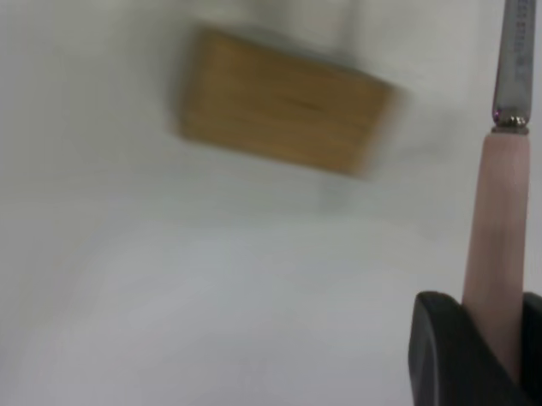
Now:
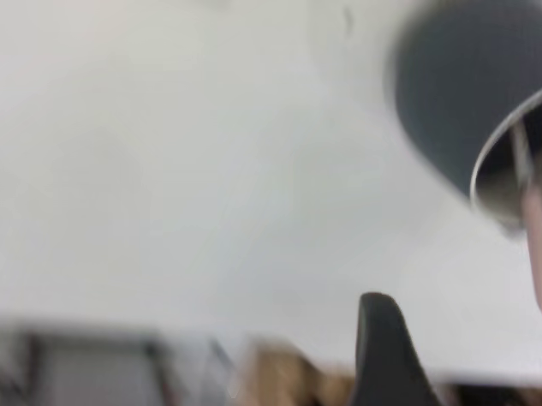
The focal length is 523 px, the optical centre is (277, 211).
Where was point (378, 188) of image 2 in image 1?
out of view
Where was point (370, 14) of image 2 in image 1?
out of view
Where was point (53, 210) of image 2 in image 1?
out of view
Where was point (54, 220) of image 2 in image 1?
out of view
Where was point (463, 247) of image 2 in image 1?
out of view
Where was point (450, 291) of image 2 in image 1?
out of view
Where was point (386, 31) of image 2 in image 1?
out of view
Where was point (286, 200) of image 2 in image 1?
out of view
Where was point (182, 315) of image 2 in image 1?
out of view
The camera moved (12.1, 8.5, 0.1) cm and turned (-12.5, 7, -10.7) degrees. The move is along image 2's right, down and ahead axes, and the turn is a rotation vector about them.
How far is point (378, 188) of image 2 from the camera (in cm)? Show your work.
Same point in image 1: out of view, so can't triangulate
Estimated depth ≈ 35.6 cm
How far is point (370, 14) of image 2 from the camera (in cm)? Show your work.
Same point in image 1: out of view, so can't triangulate
Estimated depth ≈ 27.5 cm
